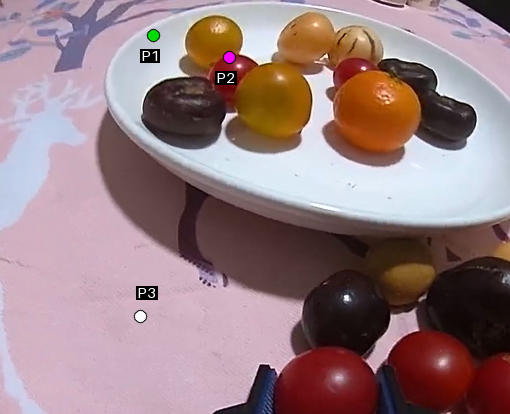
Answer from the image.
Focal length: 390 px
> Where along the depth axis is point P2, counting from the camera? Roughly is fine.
~21 centimeters
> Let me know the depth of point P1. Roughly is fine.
~24 centimeters
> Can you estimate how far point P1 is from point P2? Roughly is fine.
~7 centimeters
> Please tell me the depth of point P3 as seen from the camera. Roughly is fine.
~13 centimeters
